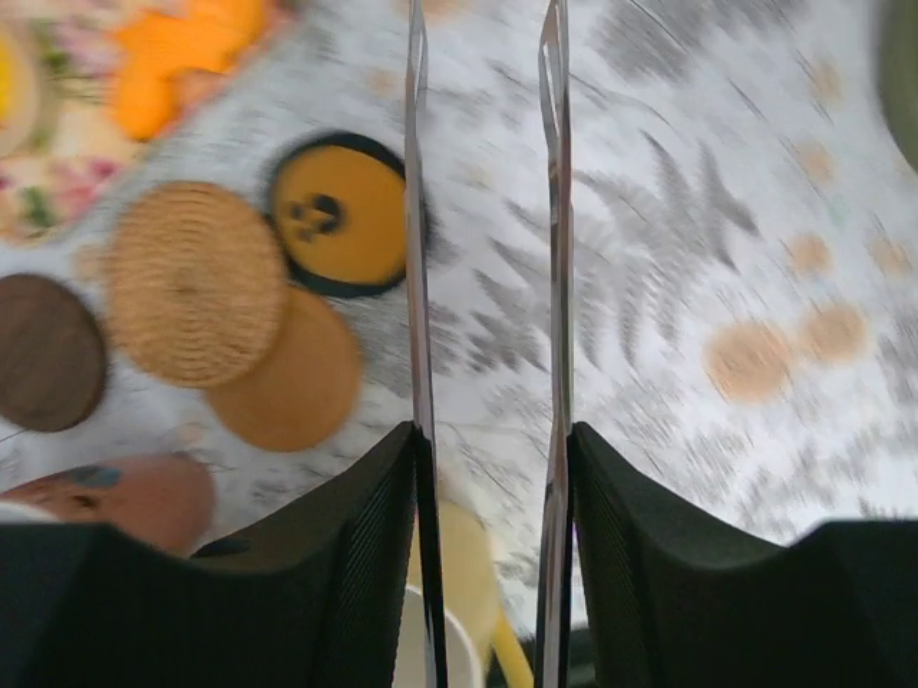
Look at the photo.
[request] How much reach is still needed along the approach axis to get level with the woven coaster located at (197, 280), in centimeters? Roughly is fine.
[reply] 15 cm
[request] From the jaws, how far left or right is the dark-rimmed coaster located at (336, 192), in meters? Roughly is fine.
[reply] Left by 0.08 m
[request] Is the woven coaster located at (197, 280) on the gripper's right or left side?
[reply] Left
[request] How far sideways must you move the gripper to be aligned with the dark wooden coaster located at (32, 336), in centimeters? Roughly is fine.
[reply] Left by 26 cm
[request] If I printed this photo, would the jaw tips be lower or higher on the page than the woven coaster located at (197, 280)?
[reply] Lower
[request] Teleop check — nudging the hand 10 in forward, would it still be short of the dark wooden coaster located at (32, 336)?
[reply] No
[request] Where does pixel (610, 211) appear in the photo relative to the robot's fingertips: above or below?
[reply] Above
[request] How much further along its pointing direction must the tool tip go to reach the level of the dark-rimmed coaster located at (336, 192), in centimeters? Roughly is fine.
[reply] 18 cm
